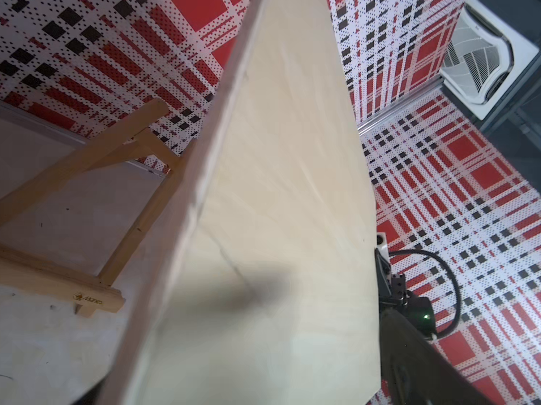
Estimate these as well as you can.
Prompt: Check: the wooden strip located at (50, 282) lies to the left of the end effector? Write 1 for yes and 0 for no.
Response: 1

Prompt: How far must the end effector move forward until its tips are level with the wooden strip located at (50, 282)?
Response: 13.2cm

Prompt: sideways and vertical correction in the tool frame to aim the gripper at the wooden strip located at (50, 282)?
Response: left 25.5cm, down 12.2cm

